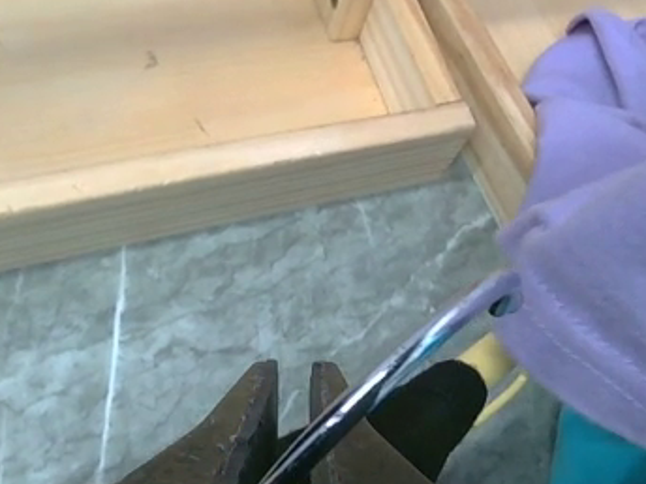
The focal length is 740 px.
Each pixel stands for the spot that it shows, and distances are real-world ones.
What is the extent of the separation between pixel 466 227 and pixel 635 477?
0.505 feet

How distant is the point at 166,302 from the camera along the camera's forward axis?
347mm

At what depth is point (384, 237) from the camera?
389mm

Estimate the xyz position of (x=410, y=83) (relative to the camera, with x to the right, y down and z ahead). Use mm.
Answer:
(45, -82, 388)

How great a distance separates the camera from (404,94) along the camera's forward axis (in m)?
0.40

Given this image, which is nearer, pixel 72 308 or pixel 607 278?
pixel 607 278

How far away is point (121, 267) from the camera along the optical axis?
350mm

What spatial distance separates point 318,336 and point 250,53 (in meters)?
0.17

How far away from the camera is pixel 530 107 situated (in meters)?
0.38

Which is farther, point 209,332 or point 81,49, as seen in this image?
point 81,49

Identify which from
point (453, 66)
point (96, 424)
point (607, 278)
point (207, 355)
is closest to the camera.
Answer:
point (607, 278)

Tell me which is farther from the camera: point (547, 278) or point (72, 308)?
point (72, 308)

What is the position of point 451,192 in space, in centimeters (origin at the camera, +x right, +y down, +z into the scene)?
(7.1, -2.7, 41.0)

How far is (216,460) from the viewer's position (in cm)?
9.1

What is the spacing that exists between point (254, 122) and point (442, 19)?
0.377 feet

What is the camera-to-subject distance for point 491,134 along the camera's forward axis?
15.45 inches

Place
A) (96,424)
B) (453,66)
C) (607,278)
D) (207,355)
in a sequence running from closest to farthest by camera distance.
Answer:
(607,278) → (96,424) → (207,355) → (453,66)

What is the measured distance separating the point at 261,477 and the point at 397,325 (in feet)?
0.91

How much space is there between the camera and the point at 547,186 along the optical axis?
35.3 cm

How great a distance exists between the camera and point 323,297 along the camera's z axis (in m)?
0.37

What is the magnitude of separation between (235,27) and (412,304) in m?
0.18

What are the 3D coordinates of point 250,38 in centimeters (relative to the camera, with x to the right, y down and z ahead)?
(-4.0, -11.3, 42.0)

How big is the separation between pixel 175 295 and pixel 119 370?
4.4 cm
